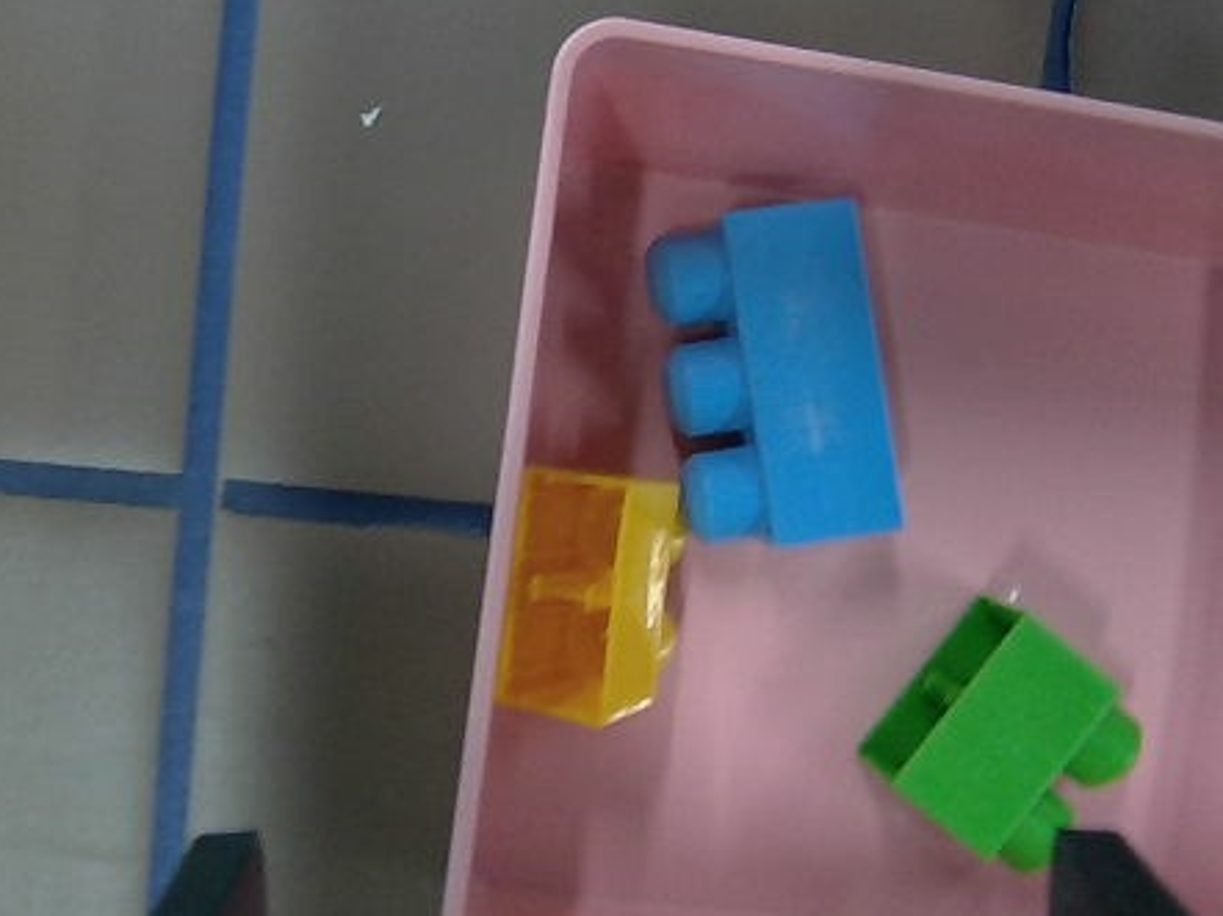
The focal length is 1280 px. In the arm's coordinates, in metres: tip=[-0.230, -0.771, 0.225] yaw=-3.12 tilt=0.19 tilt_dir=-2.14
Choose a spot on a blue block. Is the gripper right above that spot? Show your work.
Blue block: at (789, 383)
Where the gripper would land: (548, 640)
Offset right in the image ≈ 0.067 m
Offset up in the image ≈ 0.067 m
Image right, in the arm's axes = (cos(yaw), sin(yaw)) = (cos(-3.12), sin(-3.12)) = (-1.000, -0.022)
Image up, in the arm's axes = (-sin(yaw), cos(yaw)) = (0.022, -1.000)
Move = offset right · image right + offset up · image up = 0.067 · (-1.000, -0.022) + 0.067 · (0.022, -1.000) = (-0.066, -0.068) m
Target = tip + move = (-0.230, -0.771) + (-0.066, -0.068) = (-0.296, -0.839) m
Length of the move = √((-0.066)² + (-0.068)²) = 0.095 m
Lined up (within 0.02 m)? 0.095 ≥ 0.02, so no
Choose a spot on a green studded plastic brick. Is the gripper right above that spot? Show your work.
Green studded plastic brick: at (1005, 715)
Where the gripper would land: (548, 640)
Offset right in the image ≈ 0.127 m
Offset up in the image ≈ -0.026 m
Image right, in the arm's axes = (cos(yaw), sin(yaw)) = (cos(-3.12), sin(-3.12)) = (-1.000, -0.022)
Image up, in the arm's axes = (-sin(yaw), cos(yaw)) = (0.022, -1.000)
Move = offset right · image right + offset up · image up = 0.127 · (-1.000, -0.022) + (-0.026) · (0.022, -1.000) = (-0.128, 0.023) m
Target = tip + move = (-0.230, -0.771) + (-0.128, 0.023) = (-0.358, -0.748) m
Length of the move = √((-0.128)² + 0.023²) = 0.130 m
Lined up (within 0.02 m)? 0.130 ≥ 0.02, so no
